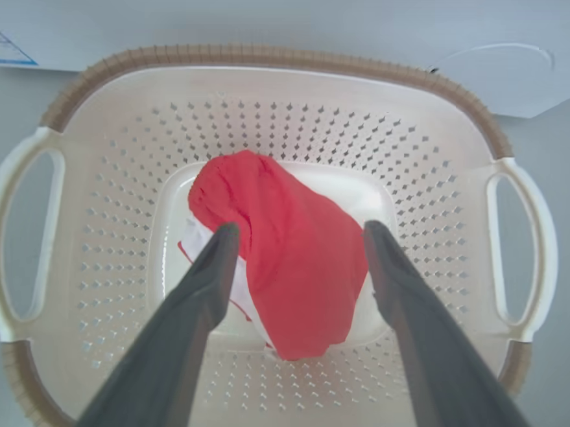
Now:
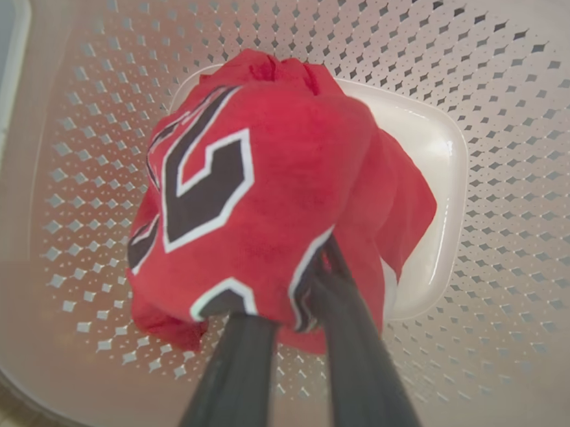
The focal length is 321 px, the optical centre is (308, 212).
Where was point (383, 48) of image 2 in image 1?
[311, 139]
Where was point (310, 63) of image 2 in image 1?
[261, 155]
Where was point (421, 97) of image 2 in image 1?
[349, 166]
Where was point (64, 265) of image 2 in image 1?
[90, 334]
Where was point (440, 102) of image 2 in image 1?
[364, 167]
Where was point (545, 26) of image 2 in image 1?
[410, 117]
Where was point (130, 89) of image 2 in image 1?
[128, 195]
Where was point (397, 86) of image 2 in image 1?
[330, 161]
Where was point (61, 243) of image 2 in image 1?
[87, 317]
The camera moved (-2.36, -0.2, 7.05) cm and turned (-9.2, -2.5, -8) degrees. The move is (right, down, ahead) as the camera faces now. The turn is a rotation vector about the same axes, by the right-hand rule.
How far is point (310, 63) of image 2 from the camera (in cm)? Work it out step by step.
In image 1: (261, 155)
Lens distortion: small
Corrected for the turn = (261, 155) rotated by (9.2, 2.5, 8) degrees = (286, 95)
Parallax in y = 95 - 63 = 32 px
Pixels from centre = 95 - 212 = -117 px
Depth = (focal length · move down - pixels from centre · move ahead) / parallax = (321 · (-0.2) - (-117) · 7.05) / 32 = (-64.2 - (-824.85)) / 32 = 760.65 / 32 = 23.8 cm
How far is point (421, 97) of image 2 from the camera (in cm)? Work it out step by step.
In image 1: (349, 166)
Lens distortion: small
Corrected for the turn = (349, 166) rotated by (9.2, 2.5, 8) degrees = (375, 119)
Parallax in x = 375 - 421 = -46 px
Pixels from centre = 375 - 308 = 67 px
Depth = (focal length · move right - pixels from centre · move ahead) / parallax = (321 · (-2.36) - 67 · 7.05) / (-46) = (-757.56 - 472.35) / (-46) = -1229.91 / (-46) = 26.7 cm
